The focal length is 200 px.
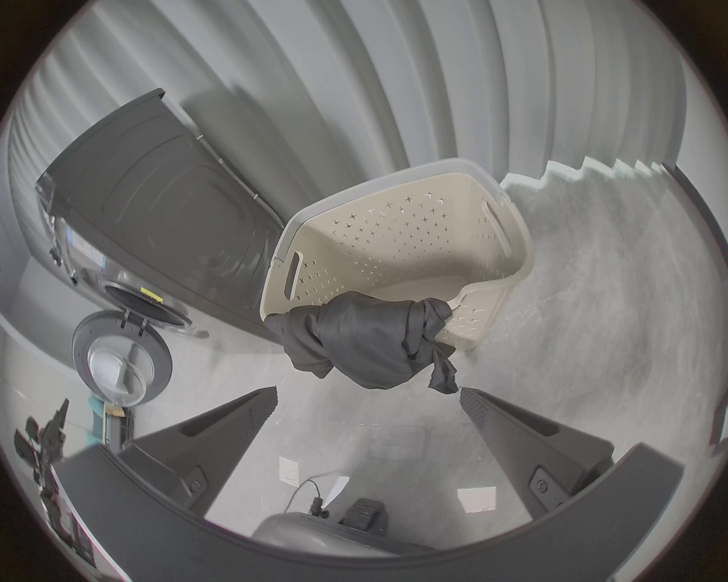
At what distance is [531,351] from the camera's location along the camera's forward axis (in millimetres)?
379

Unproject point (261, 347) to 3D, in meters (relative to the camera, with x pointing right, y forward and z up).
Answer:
(-0.347, 0.608, -0.195)

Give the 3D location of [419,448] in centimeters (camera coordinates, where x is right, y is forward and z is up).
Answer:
(13.4, 38.6, -38.1)

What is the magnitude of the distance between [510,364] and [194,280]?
2.454ft

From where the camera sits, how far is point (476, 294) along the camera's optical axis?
194 mm

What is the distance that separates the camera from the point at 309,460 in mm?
465

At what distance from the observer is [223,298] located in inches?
16.10

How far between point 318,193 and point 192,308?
56.5 centimetres

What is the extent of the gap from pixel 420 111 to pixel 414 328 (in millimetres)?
616

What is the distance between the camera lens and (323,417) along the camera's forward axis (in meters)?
0.520

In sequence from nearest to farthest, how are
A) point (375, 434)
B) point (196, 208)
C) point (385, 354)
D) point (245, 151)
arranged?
1. point (385, 354)
2. point (196, 208)
3. point (375, 434)
4. point (245, 151)

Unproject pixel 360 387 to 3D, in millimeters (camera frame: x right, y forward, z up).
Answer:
(-12, 523, -275)

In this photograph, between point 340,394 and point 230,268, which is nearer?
point 230,268

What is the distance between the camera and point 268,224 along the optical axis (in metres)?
0.594

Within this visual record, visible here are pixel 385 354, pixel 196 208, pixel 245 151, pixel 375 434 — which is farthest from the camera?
pixel 245 151

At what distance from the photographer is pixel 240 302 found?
1.486ft

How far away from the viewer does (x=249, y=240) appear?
1.681 feet

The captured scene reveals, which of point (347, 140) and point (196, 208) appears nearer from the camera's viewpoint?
point (196, 208)

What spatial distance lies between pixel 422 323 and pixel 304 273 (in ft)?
0.945

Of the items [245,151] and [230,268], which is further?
[245,151]

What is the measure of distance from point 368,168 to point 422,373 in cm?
68.8

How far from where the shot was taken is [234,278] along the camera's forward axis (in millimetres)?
448

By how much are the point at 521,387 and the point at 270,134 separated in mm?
1009
